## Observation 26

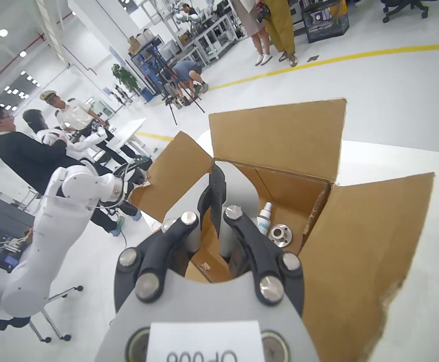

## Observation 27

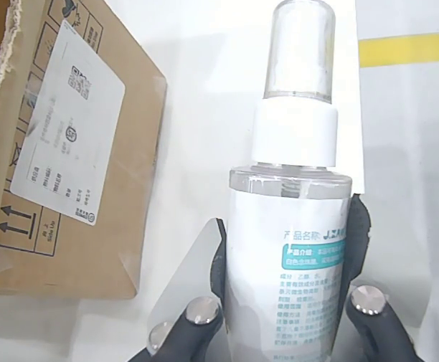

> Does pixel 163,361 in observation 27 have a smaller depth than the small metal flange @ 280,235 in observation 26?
Yes
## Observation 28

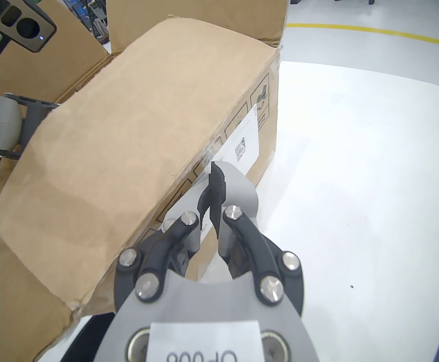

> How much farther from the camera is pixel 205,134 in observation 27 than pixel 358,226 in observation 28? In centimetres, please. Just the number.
18
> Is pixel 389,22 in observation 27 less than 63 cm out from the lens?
No
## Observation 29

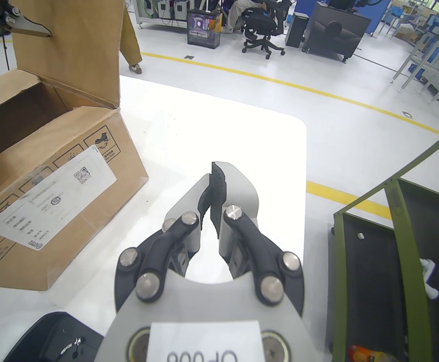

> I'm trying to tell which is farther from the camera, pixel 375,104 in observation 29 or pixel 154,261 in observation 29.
pixel 375,104 in observation 29
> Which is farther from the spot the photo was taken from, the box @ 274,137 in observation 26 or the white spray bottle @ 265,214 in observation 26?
white spray bottle
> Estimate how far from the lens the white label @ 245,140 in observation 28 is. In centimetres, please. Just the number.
15
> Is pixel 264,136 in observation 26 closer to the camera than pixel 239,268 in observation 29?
No
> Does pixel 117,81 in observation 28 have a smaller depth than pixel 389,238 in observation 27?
No
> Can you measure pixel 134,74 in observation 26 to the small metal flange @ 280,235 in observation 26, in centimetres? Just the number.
596
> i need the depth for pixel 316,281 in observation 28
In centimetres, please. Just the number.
18
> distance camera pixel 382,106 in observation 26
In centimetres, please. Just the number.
109
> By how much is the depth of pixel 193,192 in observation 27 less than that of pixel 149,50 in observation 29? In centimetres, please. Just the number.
196
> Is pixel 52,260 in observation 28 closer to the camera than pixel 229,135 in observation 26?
Yes
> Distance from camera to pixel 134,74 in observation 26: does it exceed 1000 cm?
No
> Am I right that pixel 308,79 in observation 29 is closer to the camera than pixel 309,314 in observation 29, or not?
No
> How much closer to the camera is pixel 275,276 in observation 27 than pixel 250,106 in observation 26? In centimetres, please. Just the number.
201
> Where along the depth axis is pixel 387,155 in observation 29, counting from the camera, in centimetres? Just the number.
137
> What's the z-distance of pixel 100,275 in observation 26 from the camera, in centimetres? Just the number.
171
